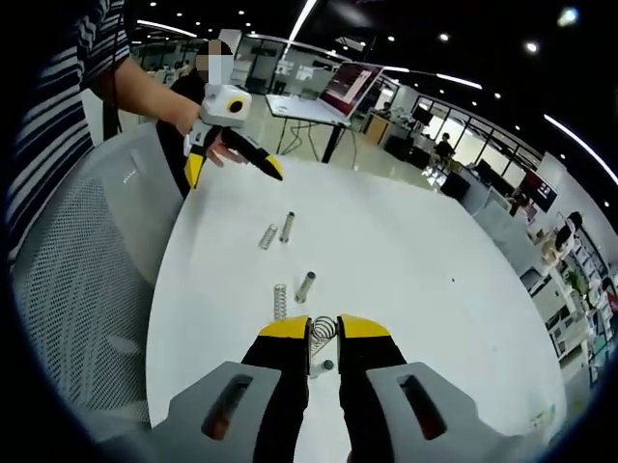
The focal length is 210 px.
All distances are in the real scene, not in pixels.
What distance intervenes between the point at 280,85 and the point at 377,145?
302.3 cm

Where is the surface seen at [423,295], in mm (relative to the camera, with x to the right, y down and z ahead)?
(207, 130, 348)

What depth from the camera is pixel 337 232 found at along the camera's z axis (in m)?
0.412

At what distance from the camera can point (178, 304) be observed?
20.2 cm

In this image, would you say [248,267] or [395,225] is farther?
[395,225]

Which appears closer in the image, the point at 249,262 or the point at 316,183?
the point at 249,262

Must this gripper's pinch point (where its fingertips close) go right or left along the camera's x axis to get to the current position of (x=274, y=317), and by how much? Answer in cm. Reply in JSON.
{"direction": "left", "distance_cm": 5.8}

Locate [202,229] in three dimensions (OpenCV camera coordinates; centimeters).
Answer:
(-19.4, 0.0, 30.8)

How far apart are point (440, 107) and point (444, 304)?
21.450 feet

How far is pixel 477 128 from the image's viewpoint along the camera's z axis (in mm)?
3795

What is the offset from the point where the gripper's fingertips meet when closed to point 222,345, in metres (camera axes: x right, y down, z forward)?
(-0.112, 0.072, 0.063)

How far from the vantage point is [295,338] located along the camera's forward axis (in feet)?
0.271

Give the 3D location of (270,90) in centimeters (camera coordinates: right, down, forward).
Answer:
(-122.9, -369.0, 442.7)

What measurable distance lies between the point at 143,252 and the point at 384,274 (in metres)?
0.412

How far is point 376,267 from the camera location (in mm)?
370

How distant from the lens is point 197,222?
31.5cm

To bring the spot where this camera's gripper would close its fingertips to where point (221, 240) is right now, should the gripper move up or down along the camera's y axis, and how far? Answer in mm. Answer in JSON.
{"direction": "up", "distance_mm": 43}

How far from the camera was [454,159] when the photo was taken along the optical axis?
173.41 inches

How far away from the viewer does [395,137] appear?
175.38 inches

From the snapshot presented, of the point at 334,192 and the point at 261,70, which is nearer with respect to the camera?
the point at 334,192

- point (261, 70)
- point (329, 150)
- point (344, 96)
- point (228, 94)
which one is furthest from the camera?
point (261, 70)

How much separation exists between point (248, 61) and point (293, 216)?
19.511ft

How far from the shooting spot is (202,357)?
168 millimetres

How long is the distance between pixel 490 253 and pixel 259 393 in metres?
0.964

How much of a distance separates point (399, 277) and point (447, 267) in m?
0.194

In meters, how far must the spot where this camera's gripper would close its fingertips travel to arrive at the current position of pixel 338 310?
0.163

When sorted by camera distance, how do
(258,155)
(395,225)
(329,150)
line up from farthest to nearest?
(329,150), (395,225), (258,155)
